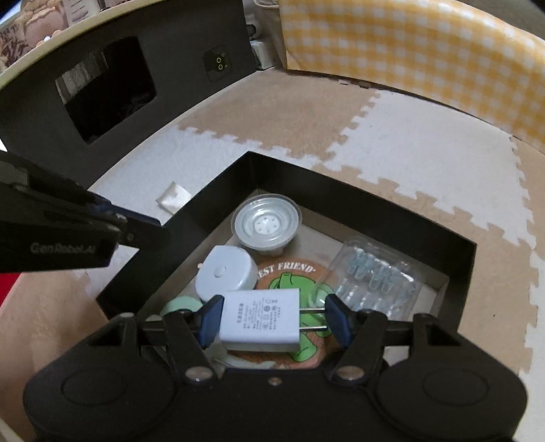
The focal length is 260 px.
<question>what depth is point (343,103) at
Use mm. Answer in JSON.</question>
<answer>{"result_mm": 409}</answer>
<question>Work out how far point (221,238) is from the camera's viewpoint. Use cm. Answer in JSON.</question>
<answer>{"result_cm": 23.7}</answer>
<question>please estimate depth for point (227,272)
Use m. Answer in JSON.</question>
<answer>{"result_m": 0.193}</answer>
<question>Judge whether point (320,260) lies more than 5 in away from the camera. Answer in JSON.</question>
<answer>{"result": true}</answer>
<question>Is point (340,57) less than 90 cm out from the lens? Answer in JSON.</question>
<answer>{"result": true}</answer>
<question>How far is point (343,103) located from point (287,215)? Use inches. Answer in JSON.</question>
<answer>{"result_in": 12.0}</answer>
